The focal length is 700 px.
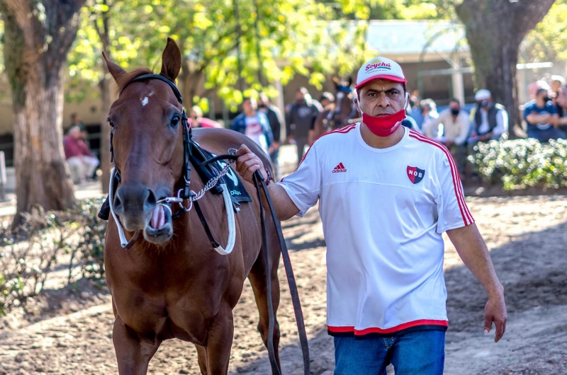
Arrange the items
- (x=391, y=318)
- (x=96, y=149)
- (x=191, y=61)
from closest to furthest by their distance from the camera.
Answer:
(x=391, y=318)
(x=191, y=61)
(x=96, y=149)

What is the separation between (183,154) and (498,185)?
1097 cm

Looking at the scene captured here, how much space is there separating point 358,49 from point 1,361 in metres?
20.7

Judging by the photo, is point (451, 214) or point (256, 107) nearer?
point (451, 214)

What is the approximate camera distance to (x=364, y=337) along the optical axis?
310 cm

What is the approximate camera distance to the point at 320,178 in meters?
3.38

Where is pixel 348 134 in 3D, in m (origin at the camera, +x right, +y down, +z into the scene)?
(0.31, -0.26, 3.37)

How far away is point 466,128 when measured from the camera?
47.6 ft

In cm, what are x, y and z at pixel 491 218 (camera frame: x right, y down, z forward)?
(308, 46, 1039)

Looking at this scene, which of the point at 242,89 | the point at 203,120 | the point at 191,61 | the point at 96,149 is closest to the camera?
the point at 203,120

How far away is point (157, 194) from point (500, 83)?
14.2 m

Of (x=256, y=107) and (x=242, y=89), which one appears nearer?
(x=256, y=107)

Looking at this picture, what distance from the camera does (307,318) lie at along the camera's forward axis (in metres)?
6.41

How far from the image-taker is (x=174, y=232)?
3.33 m

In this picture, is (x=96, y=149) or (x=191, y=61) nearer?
(x=191, y=61)

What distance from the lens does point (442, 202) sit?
3191 mm

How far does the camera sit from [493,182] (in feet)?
44.0

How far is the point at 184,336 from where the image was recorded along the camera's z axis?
3.61 meters

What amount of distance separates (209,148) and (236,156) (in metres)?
1.63

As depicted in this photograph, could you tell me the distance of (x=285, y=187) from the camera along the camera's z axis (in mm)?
3402

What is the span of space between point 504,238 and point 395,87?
6.26m

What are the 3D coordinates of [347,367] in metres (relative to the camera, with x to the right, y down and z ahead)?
(0.28, 0.80, 3.11)

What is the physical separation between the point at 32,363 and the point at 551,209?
802cm
